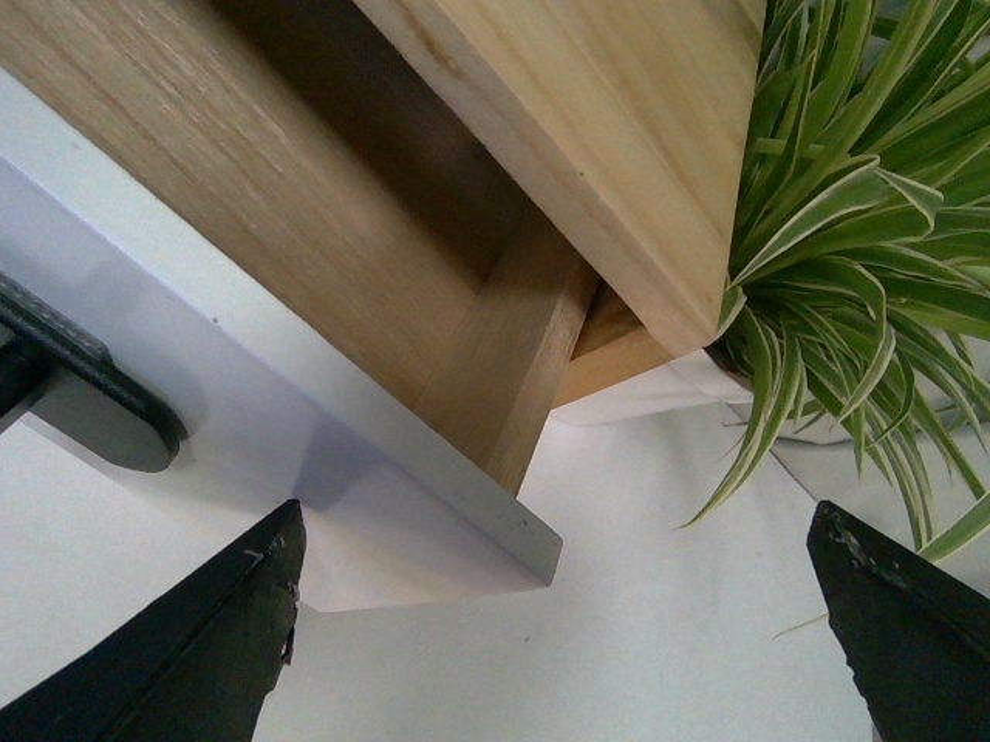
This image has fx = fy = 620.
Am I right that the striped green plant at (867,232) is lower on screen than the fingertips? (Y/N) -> N
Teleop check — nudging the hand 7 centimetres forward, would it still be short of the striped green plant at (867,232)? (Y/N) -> Y
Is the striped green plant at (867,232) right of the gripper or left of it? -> right
